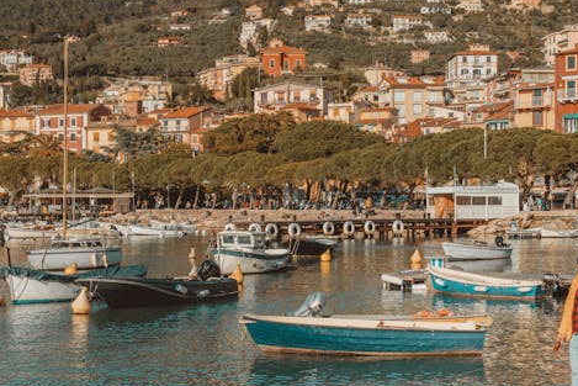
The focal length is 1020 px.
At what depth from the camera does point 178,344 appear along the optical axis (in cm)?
2987

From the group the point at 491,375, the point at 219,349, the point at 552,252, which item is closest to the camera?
the point at 491,375

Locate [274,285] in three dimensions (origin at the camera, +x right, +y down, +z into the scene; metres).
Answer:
(-0.70, 4.38, 48.36)

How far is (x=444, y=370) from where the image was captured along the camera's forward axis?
2475cm

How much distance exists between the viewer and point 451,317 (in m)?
26.4

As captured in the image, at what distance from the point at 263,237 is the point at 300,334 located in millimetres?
30522

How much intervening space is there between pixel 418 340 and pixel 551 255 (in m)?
40.3

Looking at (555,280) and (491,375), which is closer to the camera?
(491,375)

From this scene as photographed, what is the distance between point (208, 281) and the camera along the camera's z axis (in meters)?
39.6

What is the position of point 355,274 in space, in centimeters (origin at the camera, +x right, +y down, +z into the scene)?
(353, 432, 5427)

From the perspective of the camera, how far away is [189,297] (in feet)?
127

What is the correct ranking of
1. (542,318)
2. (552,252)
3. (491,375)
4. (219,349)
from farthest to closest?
1. (552,252)
2. (542,318)
3. (219,349)
4. (491,375)

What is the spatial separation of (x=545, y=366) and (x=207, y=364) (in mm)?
8522

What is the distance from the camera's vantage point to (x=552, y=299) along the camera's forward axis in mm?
39487

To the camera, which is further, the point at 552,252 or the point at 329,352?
the point at 552,252

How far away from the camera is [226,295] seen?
40689mm

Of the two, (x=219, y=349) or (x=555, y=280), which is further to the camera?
(x=555, y=280)

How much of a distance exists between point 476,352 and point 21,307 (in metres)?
19.7

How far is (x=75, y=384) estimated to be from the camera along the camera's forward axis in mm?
23978

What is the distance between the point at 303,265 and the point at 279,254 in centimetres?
536

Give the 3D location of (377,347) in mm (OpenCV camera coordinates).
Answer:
(2237, 3888, 25782)

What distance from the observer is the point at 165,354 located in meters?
28.2

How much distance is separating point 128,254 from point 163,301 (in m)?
35.5
